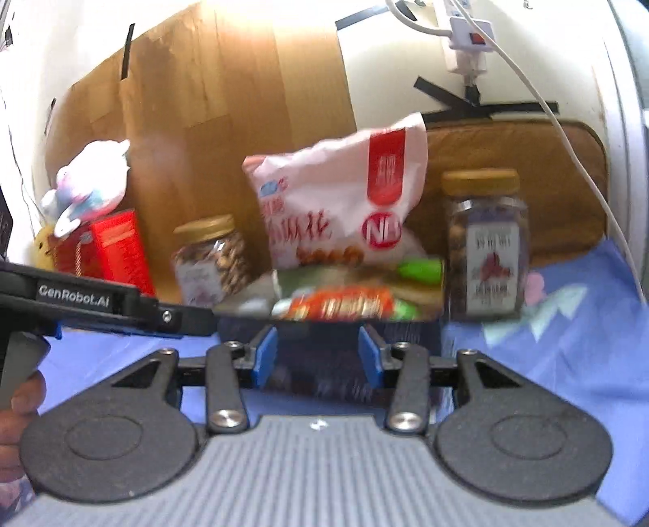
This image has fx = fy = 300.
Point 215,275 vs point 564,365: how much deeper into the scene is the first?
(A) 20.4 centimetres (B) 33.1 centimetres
A
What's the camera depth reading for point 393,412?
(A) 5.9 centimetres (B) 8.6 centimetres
A
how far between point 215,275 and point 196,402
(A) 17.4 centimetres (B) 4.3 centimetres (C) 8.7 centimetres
A
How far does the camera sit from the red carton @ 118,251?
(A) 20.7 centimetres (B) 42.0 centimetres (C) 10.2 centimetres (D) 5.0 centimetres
B
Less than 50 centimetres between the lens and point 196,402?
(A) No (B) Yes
B
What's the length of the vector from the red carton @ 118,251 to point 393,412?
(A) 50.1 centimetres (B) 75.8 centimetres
A
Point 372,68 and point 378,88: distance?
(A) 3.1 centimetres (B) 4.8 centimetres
A
